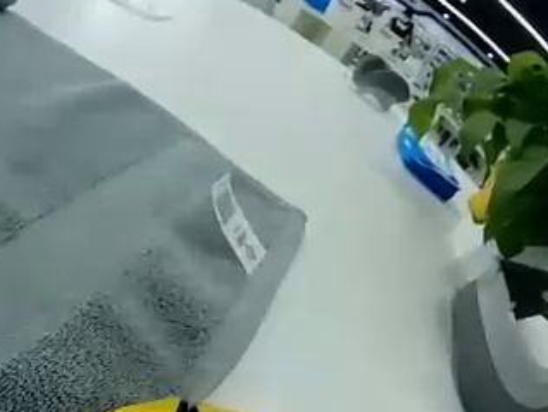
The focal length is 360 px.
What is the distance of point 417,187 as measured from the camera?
19.17 inches

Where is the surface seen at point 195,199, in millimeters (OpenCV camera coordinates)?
(-42, -4, 195)

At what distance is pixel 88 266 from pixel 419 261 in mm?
283

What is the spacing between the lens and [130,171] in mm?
182

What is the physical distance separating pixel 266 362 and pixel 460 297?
22.5cm

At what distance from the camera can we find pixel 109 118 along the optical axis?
0.205 meters

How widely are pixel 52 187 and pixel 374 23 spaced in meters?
3.397

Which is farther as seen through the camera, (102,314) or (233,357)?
(233,357)

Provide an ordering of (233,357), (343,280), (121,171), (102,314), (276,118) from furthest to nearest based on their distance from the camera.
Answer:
(276,118)
(343,280)
(121,171)
(233,357)
(102,314)

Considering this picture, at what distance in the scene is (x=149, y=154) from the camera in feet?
0.658

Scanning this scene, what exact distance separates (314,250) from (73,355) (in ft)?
0.519

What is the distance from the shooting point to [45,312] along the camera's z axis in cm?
10.6

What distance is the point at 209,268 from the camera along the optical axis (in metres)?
0.166

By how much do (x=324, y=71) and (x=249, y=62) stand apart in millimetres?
295

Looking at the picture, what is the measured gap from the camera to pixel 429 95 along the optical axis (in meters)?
0.416

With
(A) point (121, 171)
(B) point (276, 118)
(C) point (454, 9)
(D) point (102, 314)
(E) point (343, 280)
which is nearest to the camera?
(D) point (102, 314)

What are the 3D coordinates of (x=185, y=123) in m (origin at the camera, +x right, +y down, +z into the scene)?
(-0.061, -0.060, 0.251)

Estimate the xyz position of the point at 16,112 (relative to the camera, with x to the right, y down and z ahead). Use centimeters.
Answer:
(-14.0, -5.6, 16.2)

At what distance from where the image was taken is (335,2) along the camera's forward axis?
2.780 metres

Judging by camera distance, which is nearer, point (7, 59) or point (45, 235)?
point (45, 235)

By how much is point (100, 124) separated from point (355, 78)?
2.222 feet

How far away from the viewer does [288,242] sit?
216 millimetres

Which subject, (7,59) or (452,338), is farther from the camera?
(452,338)
